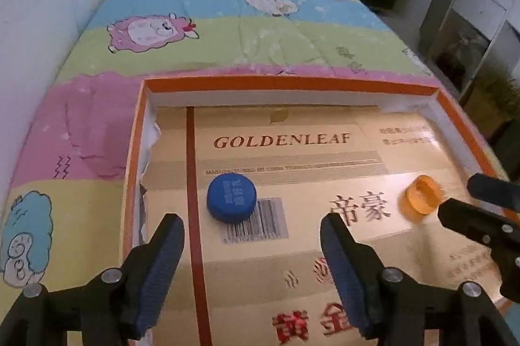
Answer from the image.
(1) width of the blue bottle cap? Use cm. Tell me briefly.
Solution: 3.0 cm wide.
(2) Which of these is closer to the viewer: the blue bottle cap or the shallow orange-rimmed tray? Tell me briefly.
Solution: The blue bottle cap is closer.
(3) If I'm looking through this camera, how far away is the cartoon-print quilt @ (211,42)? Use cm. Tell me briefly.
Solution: About 31.7 cm from the camera.
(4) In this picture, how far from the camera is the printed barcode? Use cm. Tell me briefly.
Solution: Roughly 16.9 cm.
